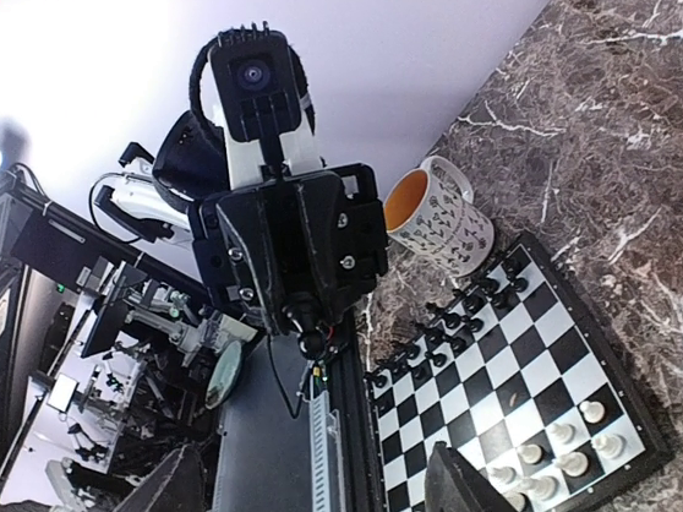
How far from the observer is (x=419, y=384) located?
45.1 cm

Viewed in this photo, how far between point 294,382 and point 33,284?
5369 millimetres

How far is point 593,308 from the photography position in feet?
1.07

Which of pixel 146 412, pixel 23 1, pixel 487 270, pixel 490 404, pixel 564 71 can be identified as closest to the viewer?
pixel 490 404

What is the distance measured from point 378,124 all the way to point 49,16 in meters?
0.69

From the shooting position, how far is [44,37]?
1.952ft

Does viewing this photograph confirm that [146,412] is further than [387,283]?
Yes

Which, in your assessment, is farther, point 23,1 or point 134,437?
point 134,437

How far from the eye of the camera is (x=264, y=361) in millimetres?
915

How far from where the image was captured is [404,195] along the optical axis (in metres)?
0.50

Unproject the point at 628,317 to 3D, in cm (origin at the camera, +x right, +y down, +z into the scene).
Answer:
(23.9, 5.0, 29.1)

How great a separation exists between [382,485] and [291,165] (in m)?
0.36

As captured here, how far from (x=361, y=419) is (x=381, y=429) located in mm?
71

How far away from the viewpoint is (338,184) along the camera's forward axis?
0.630 feet

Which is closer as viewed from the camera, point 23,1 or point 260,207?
point 260,207

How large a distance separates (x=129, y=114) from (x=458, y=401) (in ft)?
2.44

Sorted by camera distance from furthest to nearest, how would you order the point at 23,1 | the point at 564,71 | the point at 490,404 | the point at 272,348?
the point at 272,348
the point at 23,1
the point at 564,71
the point at 490,404

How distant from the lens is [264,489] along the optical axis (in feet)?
2.06

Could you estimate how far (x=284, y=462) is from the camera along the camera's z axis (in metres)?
0.62

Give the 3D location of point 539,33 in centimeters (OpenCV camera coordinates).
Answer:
(34.8, -38.2, 60.5)

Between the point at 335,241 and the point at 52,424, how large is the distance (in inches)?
161.19

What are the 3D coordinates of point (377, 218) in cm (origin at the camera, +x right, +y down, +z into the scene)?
(1.9, -2.0, 22.0)

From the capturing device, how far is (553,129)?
1.575ft
